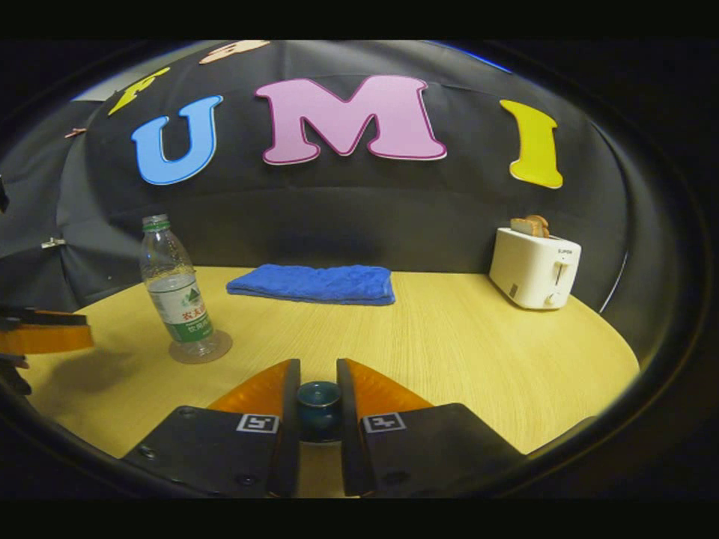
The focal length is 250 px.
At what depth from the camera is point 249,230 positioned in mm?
533

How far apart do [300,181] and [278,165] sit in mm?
64

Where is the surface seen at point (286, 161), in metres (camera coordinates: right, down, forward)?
(-0.145, -0.264, 0.446)

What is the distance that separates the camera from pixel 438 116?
0.379m

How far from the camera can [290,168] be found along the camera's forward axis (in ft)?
1.497

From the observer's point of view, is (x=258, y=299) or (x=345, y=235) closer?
(x=258, y=299)

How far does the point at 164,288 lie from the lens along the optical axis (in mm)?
191

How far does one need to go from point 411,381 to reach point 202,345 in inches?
10.07

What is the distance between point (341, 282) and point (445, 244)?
0.263 meters

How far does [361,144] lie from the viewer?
42.5 cm

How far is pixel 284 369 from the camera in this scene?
0.119 meters

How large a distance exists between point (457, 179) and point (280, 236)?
42.9 centimetres

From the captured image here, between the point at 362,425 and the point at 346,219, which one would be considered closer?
the point at 362,425

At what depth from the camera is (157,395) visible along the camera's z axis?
0.156m

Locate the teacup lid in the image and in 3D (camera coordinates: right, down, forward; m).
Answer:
(318, 400), at (-0.016, 0.069, 0.095)

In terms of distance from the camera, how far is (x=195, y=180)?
46.0 centimetres

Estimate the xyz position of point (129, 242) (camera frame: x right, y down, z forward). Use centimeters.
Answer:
(-64.5, -9.6, 44.4)

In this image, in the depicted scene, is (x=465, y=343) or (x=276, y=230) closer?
(x=465, y=343)
